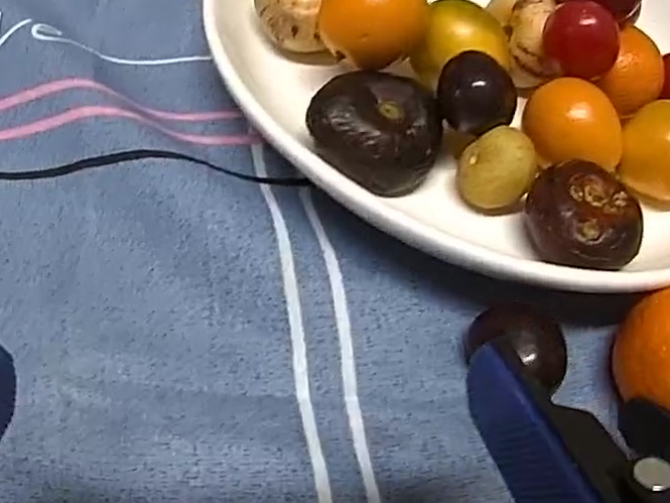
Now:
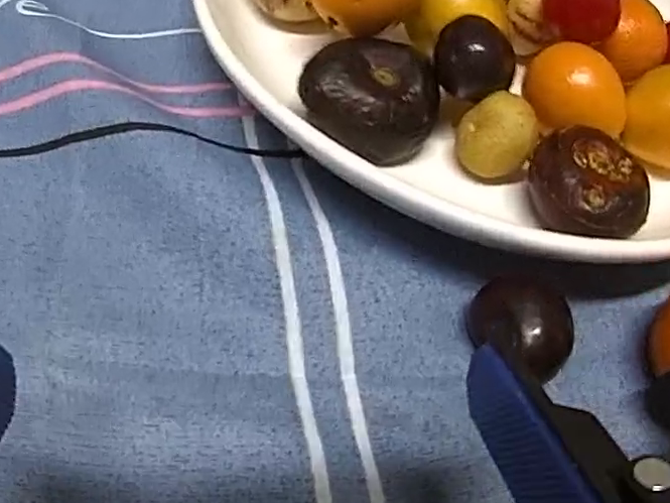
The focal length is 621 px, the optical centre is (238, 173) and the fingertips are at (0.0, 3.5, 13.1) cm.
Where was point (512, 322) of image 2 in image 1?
[508, 349]
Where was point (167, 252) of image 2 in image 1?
[178, 277]
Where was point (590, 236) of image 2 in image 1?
[584, 267]
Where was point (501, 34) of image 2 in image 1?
[502, 70]
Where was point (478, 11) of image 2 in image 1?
[480, 47]
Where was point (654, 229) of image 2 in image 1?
[647, 260]
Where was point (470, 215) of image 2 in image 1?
[470, 246]
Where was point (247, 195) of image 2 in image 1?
[256, 223]
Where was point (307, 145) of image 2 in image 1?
[314, 175]
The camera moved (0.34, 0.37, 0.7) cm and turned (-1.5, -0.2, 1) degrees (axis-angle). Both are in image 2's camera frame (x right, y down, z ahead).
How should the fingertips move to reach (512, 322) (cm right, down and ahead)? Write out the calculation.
In image 1: (508, 349)
Lens distortion: too large to triangulate
Depth ≈ 14.3 cm
Right of the camera ≈ 6.9 cm
Down from the camera ≈ 3.8 cm
Offset = (right, down, depth) − fingertips = (6.9, 3.8, 14.3) − (0.0, 3.5, 13.1) = (6.9, 0.3, 1.2) cm
Would the fingertips close on that exact spot? no
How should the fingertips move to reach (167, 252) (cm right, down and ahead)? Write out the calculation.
In image 1: (178, 277)
Lens distortion: small
Without the rotation = (178, 277) rotated by (1.5, 0.2, -1) degrees = (182, 261)
Disparity in x = 182 − 167 = 15 px
Pixels from centre = 182 − 238 = -56 px
Depth = (focal length × move right − pixels from centre × move ahead) / disparity = (621 × 0.34 − (-56) × 0.7) / 15 = (211.14 − (-39.2)) / 15 = 250.34 / 15 = 16.7 cm
Right of the camera = (x − centre x) × depth / focal length = (167 − 238) × 16.7 / 621 = -1.9 cm
Down from the camera = (y − centre y) × depth / focal length = (252 − 173) × 16.7 / 621 = 2.1 cm
Offset = (right, down, depth) − fingertips = (-1.9, 2.1, 16.7) − (0.0, 3.5, 13.1) = (-1.9, -1.4, 3.6) cm
Would the fingertips close on that exact spot? no
